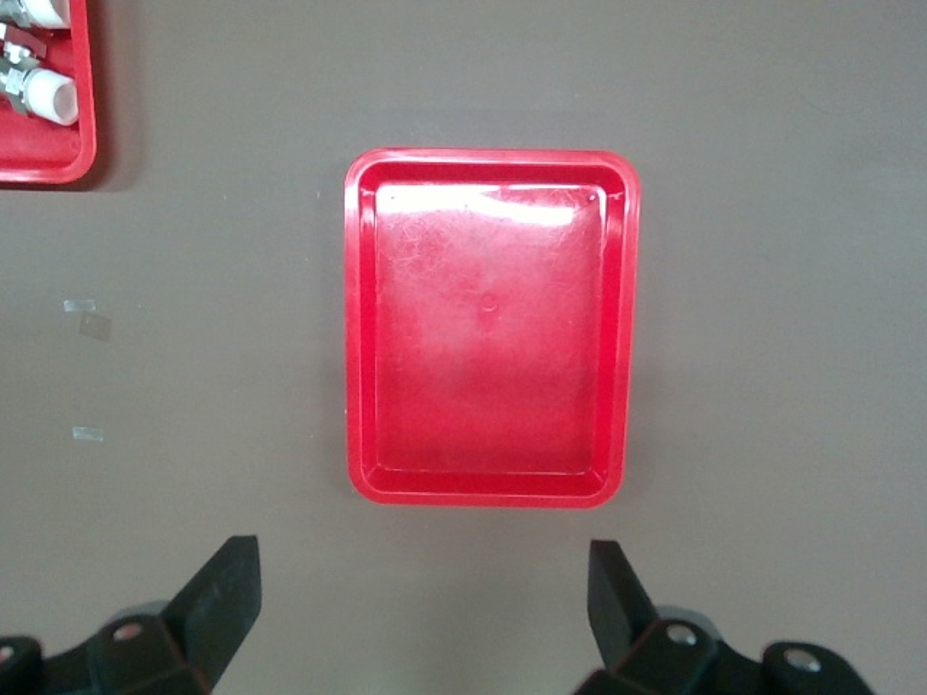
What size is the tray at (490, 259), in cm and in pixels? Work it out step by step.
Physical size ≈ 32.8 cm
Edges: (488, 505), (492, 151)
Size in the image = √((492 − 488)² + (505 − 151)²) = 354 px
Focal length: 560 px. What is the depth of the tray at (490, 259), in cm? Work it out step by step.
Depth = focal length × physical size ÷ size in the image = 560 × 32.8 ÷ 354 = 51.9 cm
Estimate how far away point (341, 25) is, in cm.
50.8
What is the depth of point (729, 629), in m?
0.59
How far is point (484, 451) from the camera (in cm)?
56.3
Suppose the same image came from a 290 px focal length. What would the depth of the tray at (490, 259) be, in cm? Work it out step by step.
Depth = focal length × physical size ÷ size in the image = 290 × 32.8 ÷ 354 = 26.9 cm
